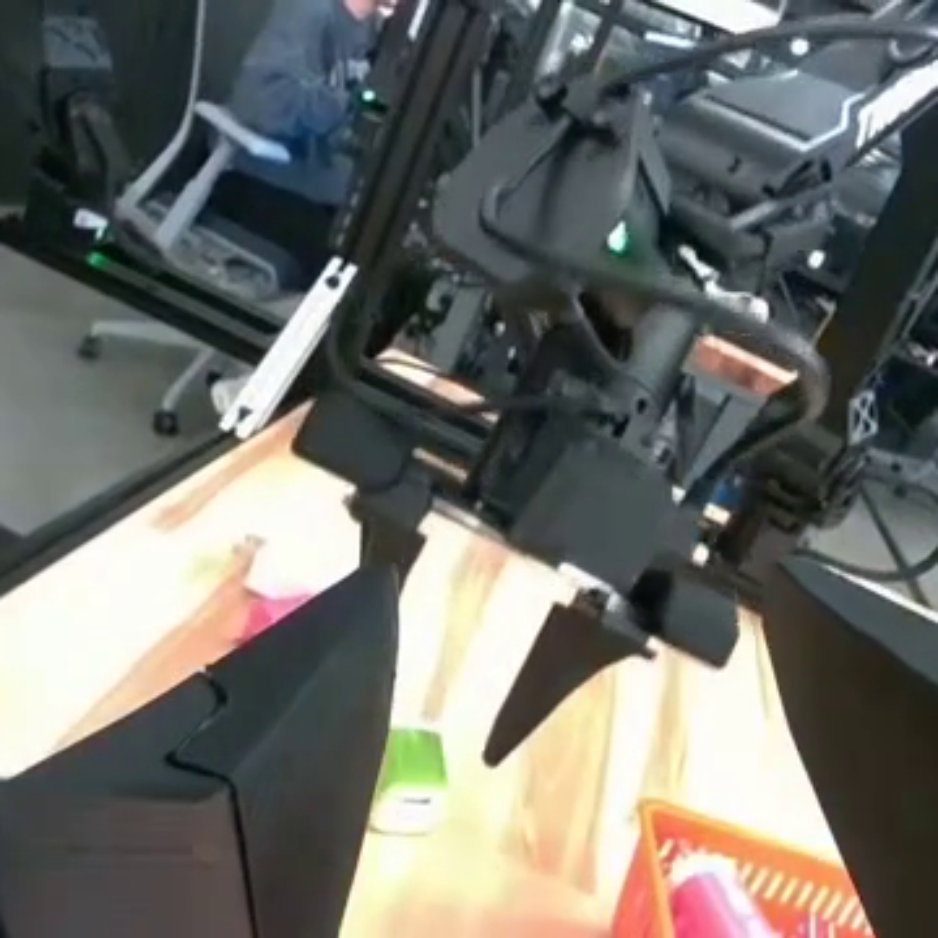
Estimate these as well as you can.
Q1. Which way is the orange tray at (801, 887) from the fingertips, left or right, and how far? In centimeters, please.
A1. My estimate is 10.2 cm right.

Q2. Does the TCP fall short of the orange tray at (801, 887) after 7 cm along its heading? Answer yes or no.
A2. Yes

